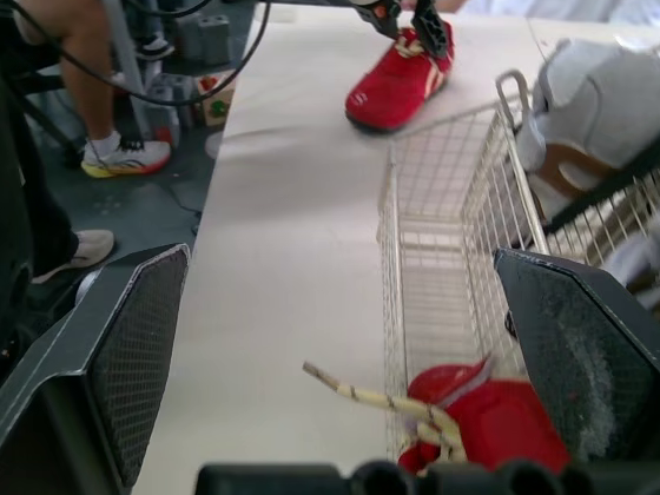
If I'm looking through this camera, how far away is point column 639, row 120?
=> approx. 0.209 m
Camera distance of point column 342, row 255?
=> approx. 0.375 m
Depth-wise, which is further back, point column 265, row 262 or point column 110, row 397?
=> point column 265, row 262
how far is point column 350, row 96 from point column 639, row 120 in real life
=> approx. 0.301 m
